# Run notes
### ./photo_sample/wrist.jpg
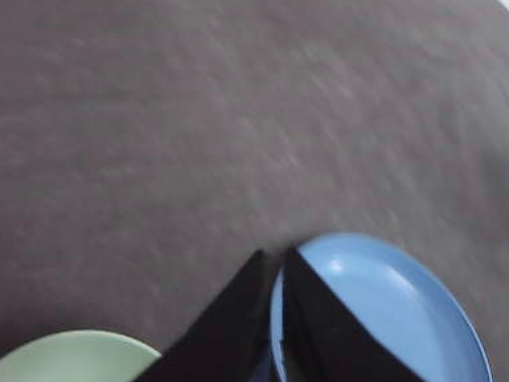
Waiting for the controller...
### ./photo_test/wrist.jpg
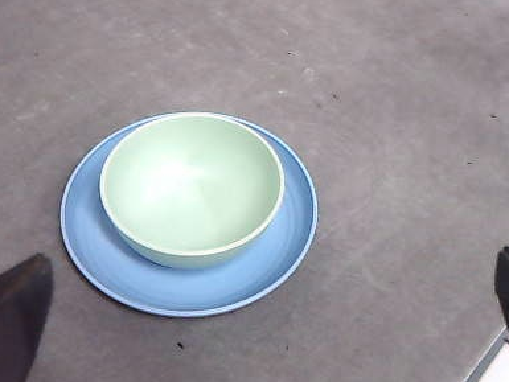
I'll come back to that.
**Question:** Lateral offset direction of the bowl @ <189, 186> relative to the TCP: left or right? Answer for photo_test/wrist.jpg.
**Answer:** I'm going with left.

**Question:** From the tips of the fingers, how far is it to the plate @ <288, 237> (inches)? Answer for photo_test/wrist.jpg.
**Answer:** I'd put it at 14 in.

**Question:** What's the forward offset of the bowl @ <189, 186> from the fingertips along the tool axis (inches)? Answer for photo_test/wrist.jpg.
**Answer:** 14 in ahead.

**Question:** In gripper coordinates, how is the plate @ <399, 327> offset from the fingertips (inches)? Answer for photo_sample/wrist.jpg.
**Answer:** 4 in to the right, 11 in down and 12 in forward from the fingertips.

